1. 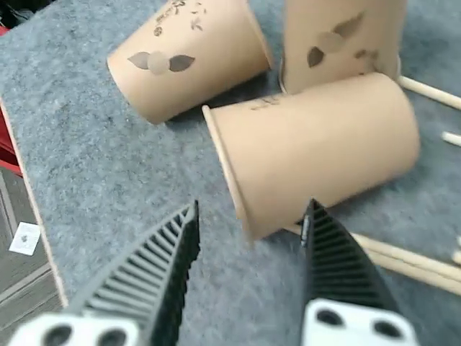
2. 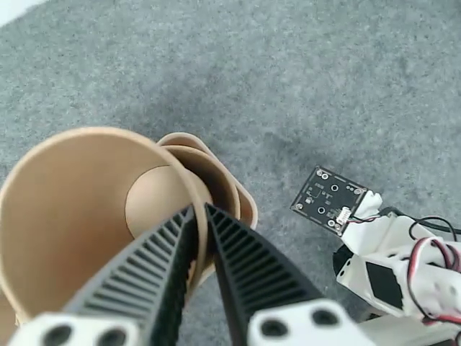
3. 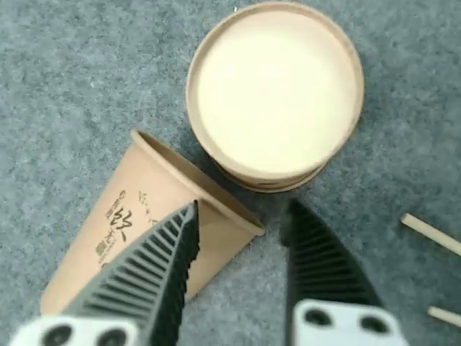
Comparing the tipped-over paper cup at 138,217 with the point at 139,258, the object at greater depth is the tipped-over paper cup at 138,217.
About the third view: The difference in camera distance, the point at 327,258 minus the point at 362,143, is -9 centimeters.
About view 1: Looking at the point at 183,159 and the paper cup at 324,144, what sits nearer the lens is the paper cup at 324,144.
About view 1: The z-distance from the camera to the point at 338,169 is 15 centimeters.
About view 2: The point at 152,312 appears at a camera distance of 8 centimeters.
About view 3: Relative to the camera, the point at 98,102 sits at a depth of 21 centimeters.
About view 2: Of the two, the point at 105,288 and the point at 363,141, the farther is the point at 363,141.
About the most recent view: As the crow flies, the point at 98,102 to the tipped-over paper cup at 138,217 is 9 centimeters.
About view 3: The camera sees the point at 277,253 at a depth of 19 centimeters.
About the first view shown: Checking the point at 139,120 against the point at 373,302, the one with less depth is the point at 373,302.
